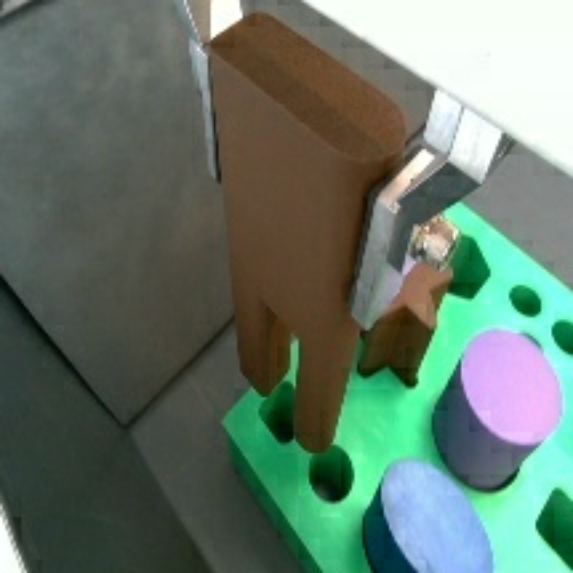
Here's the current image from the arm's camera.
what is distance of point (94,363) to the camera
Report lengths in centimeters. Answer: 28.8
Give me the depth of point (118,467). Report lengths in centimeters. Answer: 24.5
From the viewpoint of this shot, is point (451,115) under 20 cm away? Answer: yes
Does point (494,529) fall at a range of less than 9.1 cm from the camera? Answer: no
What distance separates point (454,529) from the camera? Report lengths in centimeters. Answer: 18.1
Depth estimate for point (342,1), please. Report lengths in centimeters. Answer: 8.3
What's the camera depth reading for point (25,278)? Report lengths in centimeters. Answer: 26.4
